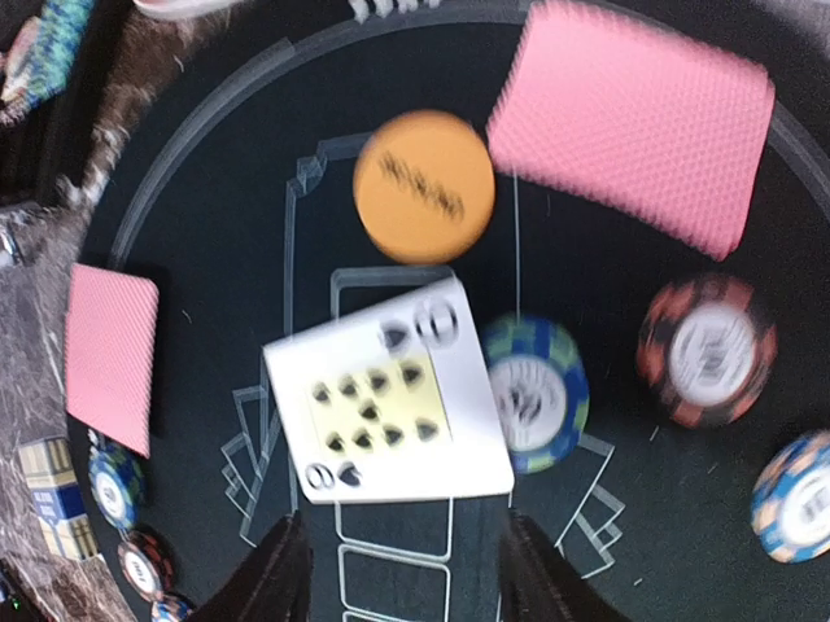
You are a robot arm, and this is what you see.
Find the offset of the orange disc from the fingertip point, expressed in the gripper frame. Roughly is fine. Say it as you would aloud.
seven millimetres to the right, sixty-five millimetres up, eighty-six millimetres forward
